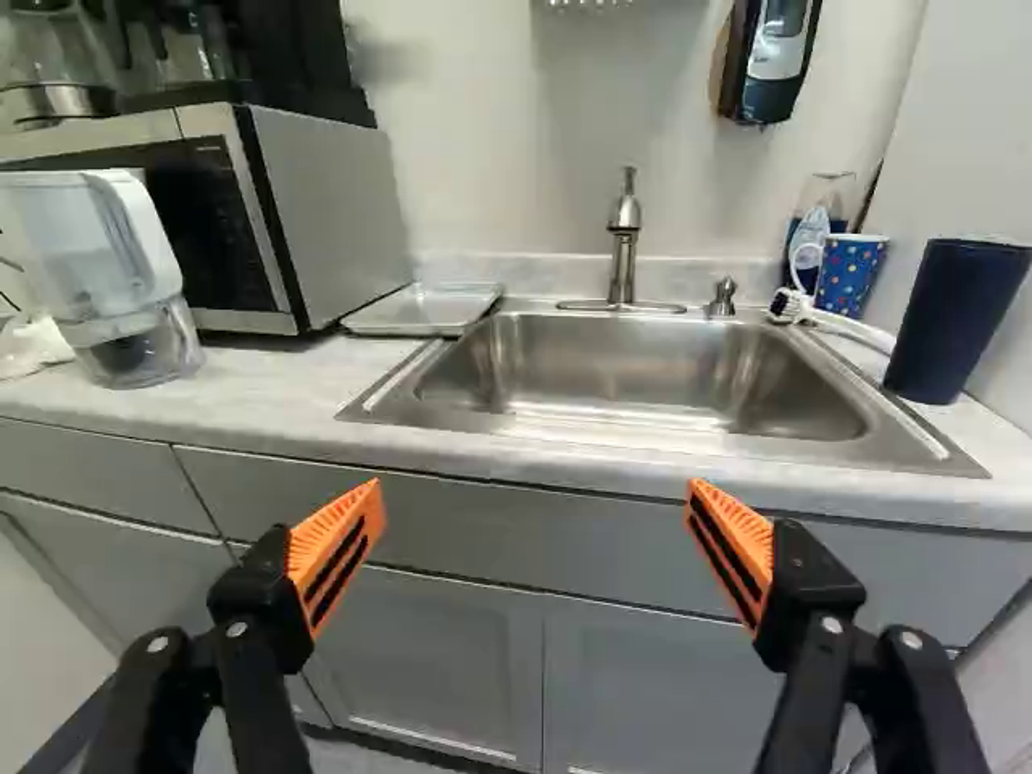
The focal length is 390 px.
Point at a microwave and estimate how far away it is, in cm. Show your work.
Pixel: (308, 212)
Opposite edges: (206, 104), (206, 329)
Size in pixels = 329 − 104 = 225 px
Actual size ≈ 31.1 cm
Distance from the camera = focal length × actual size / size in pixels = 390 × 31.1 / 225 = 53.9 cm
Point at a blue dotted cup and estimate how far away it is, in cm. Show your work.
Pixel: (850, 274)
Opposite edges: (841, 314), (859, 234)
Size in pixels = √((859 − 841)² + (314 − 234)²) = 82 px
Actual size ≈ 12.7 cm
Distance from the camera = focal length × actual size / size in pixels = 390 × 12.7 / 82 = 60.4 cm
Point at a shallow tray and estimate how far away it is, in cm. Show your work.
Pixel: (423, 308)
Opposite edges: (358, 309), (489, 309)
Size in pixels = 489 − 358 = 131 px
Actual size ≈ 24.3 cm
Distance from the camera = focal length × actual size / size in pixels = 390 × 24.3 / 131 = 72.3 cm
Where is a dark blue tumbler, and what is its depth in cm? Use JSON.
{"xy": [952, 320], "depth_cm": 38.6}
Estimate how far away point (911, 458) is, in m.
0.345
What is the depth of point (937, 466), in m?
0.332
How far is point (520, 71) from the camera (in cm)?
71.3
